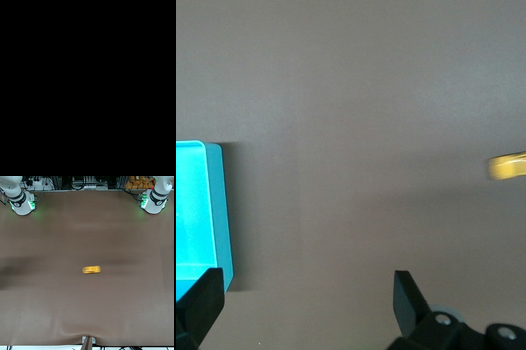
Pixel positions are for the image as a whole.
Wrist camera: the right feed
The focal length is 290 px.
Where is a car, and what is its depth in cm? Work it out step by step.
Pixel: (521, 164)
Opposite edges: (518, 153), (522, 176)
Size in the image = √((522 - 518)² + (176 - 153)²) = 23 px
Physical size ≈ 4.9 cm
Distance from the camera = focal length × physical size / size in the image = 290 × 4.9 / 23 = 61.8 cm
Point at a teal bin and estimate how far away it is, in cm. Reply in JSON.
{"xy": [219, 212], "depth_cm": 57.9}
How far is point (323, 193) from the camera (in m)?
0.616
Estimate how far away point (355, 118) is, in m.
0.591
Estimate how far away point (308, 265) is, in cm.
64.1
